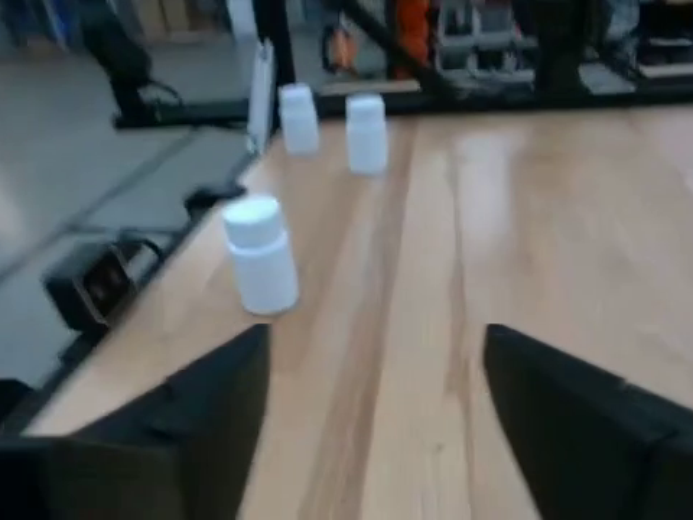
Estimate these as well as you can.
Find the depth of pixel <137, 179>. No need to be exact. -> 256 cm
Please report the distance between the lens and pixel <292, 436>. No need to be exact. -> 23 cm
Which is the more faraway one, pixel <371, 369> or pixel <208, 302>? -> Pixel <208, 302>
